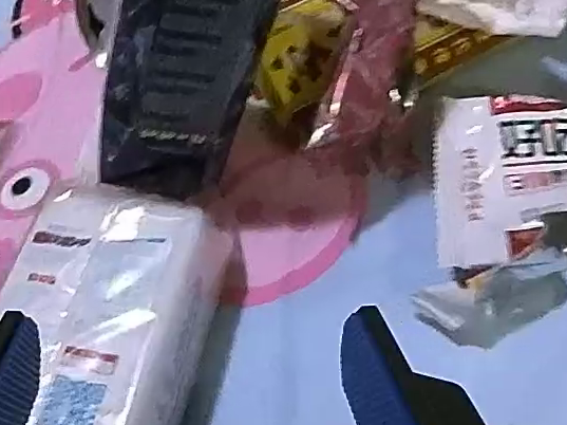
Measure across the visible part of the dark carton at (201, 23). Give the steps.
True size ≈ 4.6 cm
Endpoints: (117, 2), (265, 40)
Apparent size = √((265 − 117)² + (40 − 2)²) = 153 px
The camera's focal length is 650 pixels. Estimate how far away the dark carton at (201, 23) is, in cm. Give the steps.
Depth = focal length × true size / apparent size = 650 × 4.6 / 153 = 19.5 cm
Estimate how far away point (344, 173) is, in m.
0.23
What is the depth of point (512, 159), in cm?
19.2
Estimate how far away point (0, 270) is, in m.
0.25
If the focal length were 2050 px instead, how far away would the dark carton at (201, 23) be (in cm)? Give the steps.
Depth = focal length × true size / apparent size = 2050 × 4.6 / 153 = 61.6 cm
